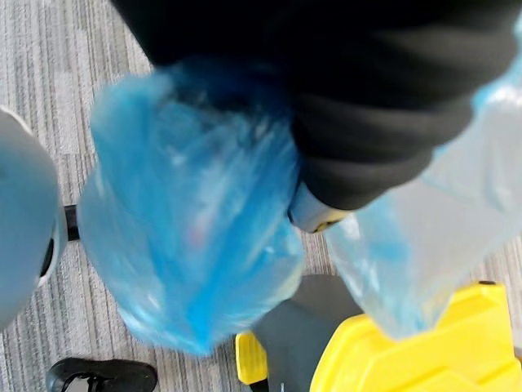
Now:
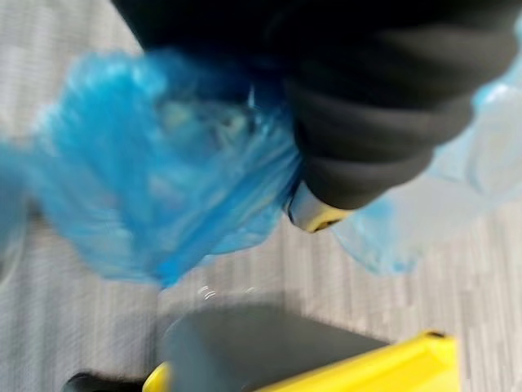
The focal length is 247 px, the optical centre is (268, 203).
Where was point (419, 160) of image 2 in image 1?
on the gripper
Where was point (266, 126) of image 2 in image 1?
moved
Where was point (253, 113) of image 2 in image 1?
on the gripper
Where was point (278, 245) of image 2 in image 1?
hidden
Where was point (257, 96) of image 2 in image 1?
on the gripper
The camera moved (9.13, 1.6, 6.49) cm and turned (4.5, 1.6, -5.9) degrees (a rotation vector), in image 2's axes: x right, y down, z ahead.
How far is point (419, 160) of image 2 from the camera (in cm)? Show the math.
Same point in image 1: it moves with the camera, so can't triangulate
Estimated depth ≈ 6.3 cm
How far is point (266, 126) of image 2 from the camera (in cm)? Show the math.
Same point in image 1: it moved, so can't triangulate
Estimated depth ≈ 9.8 cm
